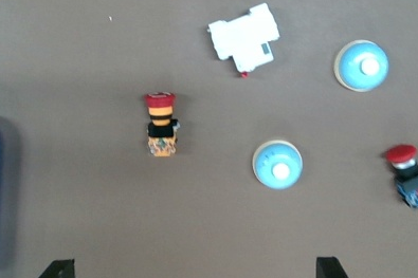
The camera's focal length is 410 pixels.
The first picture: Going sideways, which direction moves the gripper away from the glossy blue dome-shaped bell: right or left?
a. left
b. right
a. left
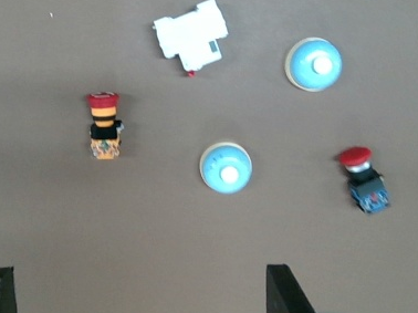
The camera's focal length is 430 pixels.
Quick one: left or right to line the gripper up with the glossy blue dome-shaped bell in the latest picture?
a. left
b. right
b. right
